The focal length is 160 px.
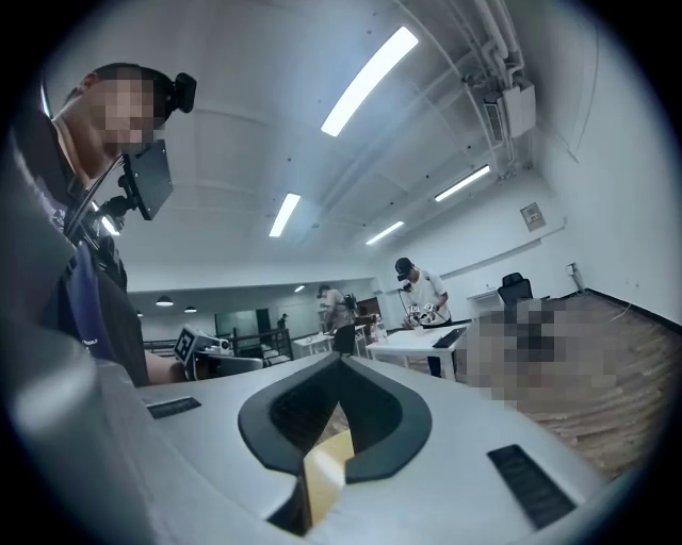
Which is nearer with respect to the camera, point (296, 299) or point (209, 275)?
point (209, 275)

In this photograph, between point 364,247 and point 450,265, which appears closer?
point 450,265

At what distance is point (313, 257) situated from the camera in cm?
504.8

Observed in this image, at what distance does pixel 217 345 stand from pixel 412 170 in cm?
398.6

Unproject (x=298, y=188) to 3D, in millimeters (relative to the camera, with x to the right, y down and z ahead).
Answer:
(-881, -1777, 3193)

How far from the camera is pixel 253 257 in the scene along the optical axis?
4.112m

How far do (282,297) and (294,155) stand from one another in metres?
6.795

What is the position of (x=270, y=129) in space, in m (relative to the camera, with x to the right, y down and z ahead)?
(-1.068, -2.181, 1.870)

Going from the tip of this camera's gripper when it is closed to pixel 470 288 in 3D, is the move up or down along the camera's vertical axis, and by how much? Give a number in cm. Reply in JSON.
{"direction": "down", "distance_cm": 44.6}

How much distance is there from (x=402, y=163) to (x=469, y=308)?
4082mm

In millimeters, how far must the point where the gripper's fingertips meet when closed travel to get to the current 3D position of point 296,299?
8507

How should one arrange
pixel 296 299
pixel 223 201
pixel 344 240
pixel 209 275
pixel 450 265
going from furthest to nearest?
pixel 296 299, pixel 344 240, pixel 450 265, pixel 209 275, pixel 223 201

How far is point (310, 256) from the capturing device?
16.405 ft

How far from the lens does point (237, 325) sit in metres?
7.877

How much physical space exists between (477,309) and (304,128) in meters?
5.599

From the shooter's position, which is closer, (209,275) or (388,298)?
(209,275)

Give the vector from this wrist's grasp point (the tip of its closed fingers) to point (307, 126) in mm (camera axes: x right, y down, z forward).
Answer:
(-487, -2280, 1833)

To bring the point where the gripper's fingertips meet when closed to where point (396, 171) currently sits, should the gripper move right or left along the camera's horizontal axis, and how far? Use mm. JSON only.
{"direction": "right", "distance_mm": 1217}

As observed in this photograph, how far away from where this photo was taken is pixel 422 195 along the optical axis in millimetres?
3350

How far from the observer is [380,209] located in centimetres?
421.5

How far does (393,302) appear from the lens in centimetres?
567.1

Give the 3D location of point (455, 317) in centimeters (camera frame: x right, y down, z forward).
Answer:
(338.7, 137.3, 399.2)

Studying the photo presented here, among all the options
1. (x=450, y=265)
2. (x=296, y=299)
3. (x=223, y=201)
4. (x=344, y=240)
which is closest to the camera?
(x=223, y=201)

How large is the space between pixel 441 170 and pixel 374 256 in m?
3.947

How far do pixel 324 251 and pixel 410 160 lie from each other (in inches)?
142.09

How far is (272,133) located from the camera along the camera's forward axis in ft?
6.391

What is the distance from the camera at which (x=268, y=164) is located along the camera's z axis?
2470mm
